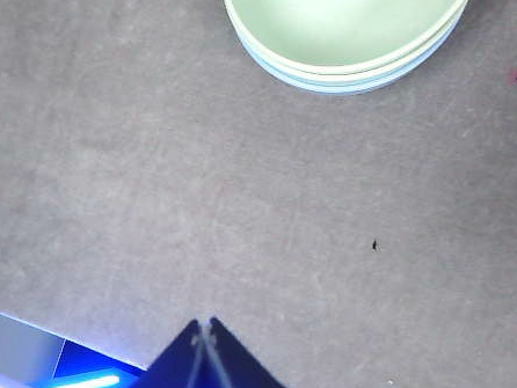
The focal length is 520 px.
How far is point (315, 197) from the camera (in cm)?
34.9
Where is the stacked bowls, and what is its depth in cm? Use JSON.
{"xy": [347, 15], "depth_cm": 34.8}
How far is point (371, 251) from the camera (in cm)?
33.8
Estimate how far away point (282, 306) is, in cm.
34.9
